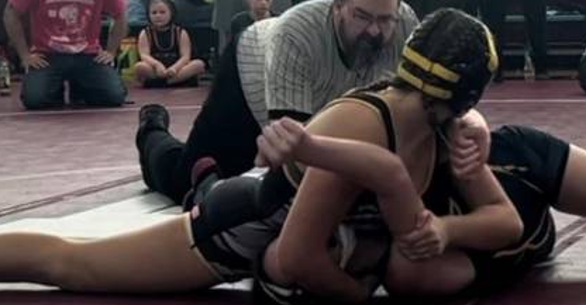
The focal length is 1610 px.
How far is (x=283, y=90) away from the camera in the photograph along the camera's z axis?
4886mm

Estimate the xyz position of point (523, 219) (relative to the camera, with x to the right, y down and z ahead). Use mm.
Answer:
(638, 188, 4442)

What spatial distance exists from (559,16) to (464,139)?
9948 millimetres

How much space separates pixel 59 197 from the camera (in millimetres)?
6520

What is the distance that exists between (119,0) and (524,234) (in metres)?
7.40

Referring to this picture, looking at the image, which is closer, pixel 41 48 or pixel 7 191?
pixel 7 191

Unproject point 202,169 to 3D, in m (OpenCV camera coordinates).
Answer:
(-0.30, 0.06, 5.31)

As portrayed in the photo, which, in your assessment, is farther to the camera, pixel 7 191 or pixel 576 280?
pixel 7 191

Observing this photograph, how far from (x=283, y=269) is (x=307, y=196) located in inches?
9.8

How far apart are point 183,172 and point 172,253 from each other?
1.52 metres

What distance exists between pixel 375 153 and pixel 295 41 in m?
1.17

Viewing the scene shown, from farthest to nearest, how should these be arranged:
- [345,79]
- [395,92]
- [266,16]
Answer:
[266,16], [345,79], [395,92]

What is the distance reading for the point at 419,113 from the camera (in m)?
3.89

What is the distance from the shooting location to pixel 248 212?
4150mm

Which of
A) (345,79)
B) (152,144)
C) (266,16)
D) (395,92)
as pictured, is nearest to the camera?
(395,92)

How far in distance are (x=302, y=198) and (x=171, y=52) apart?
9114mm

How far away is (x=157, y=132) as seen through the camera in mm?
6549

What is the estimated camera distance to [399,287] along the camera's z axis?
13.8 feet

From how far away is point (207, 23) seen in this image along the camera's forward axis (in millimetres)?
14278

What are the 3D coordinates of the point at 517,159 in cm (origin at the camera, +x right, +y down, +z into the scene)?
(62, 2, 445)

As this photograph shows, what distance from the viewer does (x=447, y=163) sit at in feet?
13.5

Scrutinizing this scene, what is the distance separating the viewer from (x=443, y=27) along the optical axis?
3.85 metres

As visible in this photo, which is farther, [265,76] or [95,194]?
[95,194]
